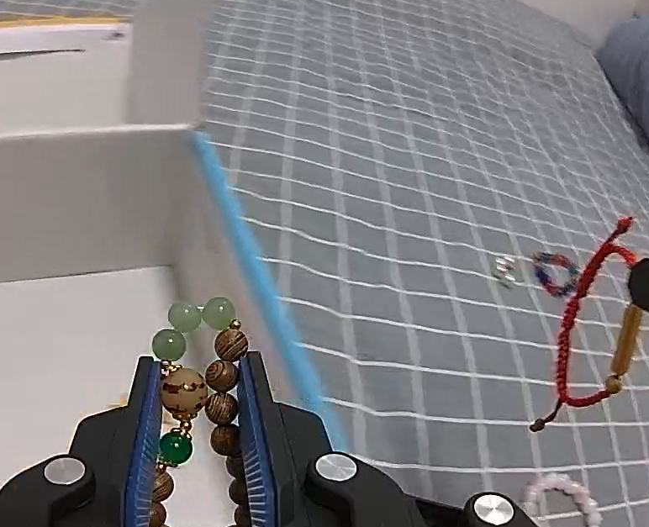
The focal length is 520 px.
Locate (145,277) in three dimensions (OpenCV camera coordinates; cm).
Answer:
(-12.4, 1.0, 34.6)

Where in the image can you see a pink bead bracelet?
[562,510]

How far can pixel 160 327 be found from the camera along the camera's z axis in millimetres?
329

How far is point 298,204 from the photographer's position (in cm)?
45.2

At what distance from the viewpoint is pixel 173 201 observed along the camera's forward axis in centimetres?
31.5

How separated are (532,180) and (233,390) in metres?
0.63

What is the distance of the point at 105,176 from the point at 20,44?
0.809 ft

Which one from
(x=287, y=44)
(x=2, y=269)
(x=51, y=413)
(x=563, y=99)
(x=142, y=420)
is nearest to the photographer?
(x=142, y=420)

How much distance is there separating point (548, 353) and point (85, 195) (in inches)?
15.31

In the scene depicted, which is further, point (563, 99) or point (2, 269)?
point (563, 99)

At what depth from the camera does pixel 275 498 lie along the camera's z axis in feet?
0.24

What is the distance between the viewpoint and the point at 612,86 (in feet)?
3.41

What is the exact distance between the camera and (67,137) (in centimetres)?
24.7

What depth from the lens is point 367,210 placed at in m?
0.48

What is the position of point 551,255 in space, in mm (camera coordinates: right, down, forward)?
(250, -8, 526)

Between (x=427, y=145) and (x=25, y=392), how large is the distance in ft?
1.70

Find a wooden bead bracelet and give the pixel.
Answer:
(224, 371)

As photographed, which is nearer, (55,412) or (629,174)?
(55,412)

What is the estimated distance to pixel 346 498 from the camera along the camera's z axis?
0.237ft
